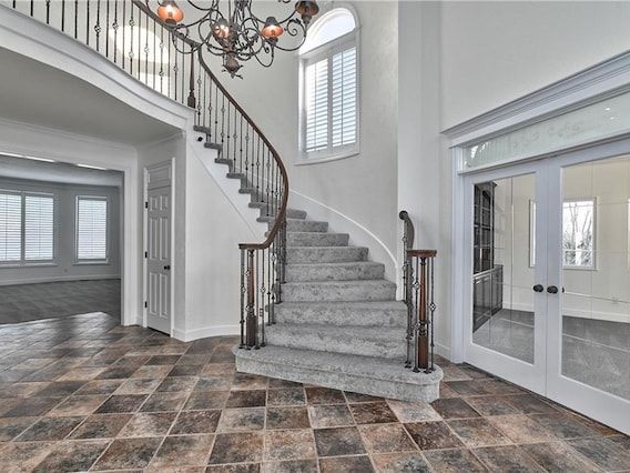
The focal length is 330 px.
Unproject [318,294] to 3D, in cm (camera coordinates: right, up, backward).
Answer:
(4, -64, -366)

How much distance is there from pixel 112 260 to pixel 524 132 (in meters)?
11.2

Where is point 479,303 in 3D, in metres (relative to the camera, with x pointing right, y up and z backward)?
(1.68, -0.68, -3.39)

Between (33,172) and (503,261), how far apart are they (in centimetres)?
1028

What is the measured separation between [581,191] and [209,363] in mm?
3678

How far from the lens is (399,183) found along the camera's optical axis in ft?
12.6

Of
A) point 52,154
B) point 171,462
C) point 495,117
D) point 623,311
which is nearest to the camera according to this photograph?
point 171,462

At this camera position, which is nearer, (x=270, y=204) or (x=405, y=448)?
(x=405, y=448)

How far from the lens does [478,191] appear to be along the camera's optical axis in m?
3.40

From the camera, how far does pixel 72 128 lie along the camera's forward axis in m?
4.31

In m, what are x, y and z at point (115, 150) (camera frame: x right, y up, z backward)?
(-2.91, 1.26, -4.94)

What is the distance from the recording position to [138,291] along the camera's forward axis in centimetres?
511

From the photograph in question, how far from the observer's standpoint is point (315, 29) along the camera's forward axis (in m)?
5.49

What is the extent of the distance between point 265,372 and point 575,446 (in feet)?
7.69

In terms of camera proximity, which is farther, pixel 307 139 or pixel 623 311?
pixel 307 139

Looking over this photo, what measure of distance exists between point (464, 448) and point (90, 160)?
5429 mm

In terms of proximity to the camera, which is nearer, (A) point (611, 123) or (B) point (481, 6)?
(A) point (611, 123)

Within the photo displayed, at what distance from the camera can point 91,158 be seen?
4744 mm

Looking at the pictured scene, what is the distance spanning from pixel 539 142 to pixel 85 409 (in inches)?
163

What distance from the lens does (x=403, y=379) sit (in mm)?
2657

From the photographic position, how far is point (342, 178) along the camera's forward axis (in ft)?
16.6

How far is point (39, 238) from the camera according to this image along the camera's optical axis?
30.7 feet

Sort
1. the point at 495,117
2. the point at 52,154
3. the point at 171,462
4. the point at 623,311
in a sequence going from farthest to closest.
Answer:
the point at 52,154 > the point at 495,117 > the point at 623,311 > the point at 171,462
